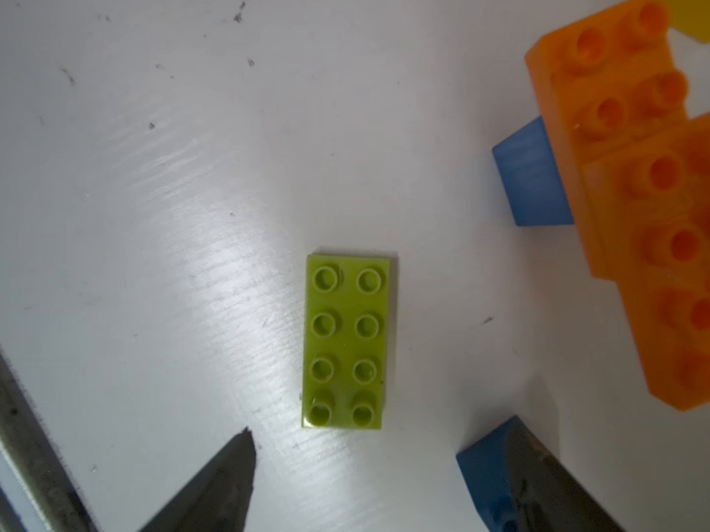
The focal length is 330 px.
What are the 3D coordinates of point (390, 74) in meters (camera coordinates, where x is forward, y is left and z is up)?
(0.130, -0.014, 0.071)

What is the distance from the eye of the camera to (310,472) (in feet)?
0.471

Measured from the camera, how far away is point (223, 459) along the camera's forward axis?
0.277ft

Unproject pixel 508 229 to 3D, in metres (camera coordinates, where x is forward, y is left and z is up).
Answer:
(0.136, -0.065, 0.014)

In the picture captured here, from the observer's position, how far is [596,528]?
0.062 metres

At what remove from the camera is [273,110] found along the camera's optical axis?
131 millimetres

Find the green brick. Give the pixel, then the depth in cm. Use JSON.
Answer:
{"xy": [347, 342], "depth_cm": 12.4}

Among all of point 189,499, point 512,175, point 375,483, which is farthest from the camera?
point 375,483

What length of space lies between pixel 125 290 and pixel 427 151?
0.131 metres

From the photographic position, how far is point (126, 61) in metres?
0.129

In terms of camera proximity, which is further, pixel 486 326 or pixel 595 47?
pixel 486 326

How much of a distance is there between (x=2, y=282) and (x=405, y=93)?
0.559ft

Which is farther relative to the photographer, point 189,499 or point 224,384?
point 224,384

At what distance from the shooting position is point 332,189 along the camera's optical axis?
13.4cm

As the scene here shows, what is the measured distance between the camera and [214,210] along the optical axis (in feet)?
0.439

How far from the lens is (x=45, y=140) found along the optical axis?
0.131 meters

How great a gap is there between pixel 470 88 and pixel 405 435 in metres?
0.139

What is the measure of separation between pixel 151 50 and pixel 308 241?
88 millimetres

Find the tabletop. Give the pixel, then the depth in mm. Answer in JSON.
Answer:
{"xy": [127, 181], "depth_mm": 132}
